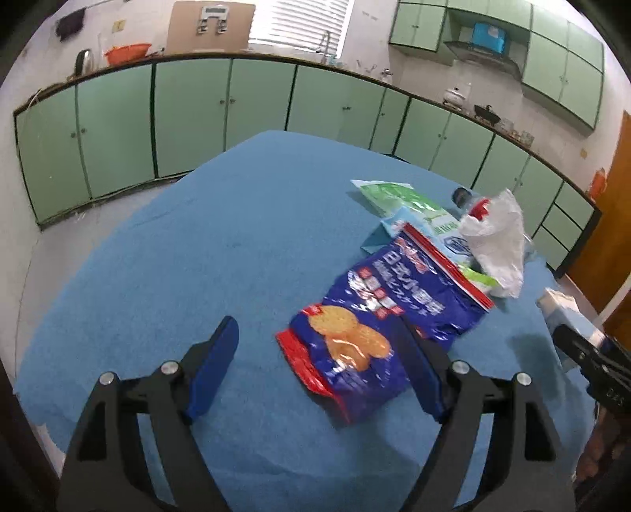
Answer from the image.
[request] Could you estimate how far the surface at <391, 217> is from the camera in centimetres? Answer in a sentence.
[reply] Its depth is about 21.3 centimeters.
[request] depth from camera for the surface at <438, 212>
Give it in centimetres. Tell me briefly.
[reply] Roughly 28.8 centimeters.
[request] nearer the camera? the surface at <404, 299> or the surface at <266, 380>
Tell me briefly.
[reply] The surface at <266, 380>, by the look of it.
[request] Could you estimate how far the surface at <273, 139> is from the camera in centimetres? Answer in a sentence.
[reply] That's 44.4 centimeters.
